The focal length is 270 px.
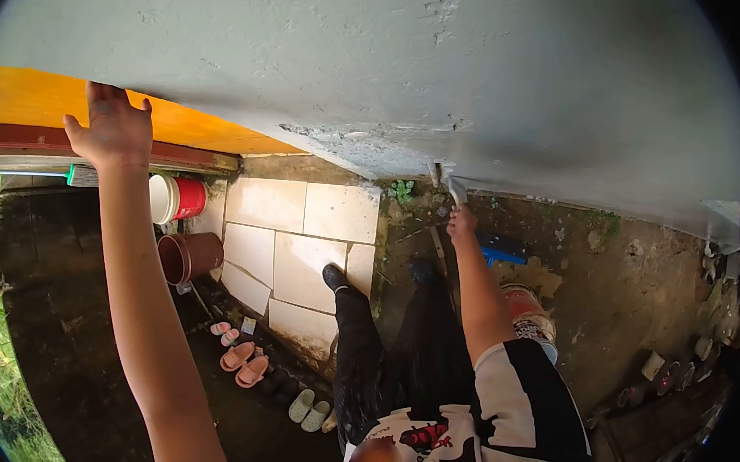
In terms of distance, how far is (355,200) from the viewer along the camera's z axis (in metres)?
1.40

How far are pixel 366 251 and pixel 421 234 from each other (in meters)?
0.30

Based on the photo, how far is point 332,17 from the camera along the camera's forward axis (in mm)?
115

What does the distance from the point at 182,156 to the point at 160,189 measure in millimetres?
398

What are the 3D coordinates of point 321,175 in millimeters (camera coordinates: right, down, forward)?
(-261, -305, 1432)

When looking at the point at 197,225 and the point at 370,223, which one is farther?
the point at 197,225

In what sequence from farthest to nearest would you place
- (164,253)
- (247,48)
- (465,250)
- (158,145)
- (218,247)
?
(218,247), (164,253), (158,145), (465,250), (247,48)

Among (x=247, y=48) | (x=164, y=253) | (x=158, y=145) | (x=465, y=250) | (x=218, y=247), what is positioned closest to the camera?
(x=247, y=48)

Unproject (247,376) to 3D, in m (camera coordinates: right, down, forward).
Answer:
(-0.715, 0.872, 1.314)

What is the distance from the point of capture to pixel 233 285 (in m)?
1.67

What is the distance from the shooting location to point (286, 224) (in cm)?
149.6

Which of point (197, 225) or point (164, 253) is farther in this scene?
point (197, 225)

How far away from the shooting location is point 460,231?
62.3cm

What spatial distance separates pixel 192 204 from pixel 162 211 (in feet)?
0.85

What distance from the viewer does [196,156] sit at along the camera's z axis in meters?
1.13

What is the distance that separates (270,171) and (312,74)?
143.4cm

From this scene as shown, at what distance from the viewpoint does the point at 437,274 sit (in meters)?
1.30

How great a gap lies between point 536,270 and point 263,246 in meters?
1.60

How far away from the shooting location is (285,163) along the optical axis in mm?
1458

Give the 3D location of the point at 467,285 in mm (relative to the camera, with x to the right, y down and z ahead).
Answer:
(198, 110, 512)

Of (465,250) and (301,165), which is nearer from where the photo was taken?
(465,250)

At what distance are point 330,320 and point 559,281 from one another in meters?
1.38

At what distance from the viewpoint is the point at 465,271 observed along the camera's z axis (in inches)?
21.25
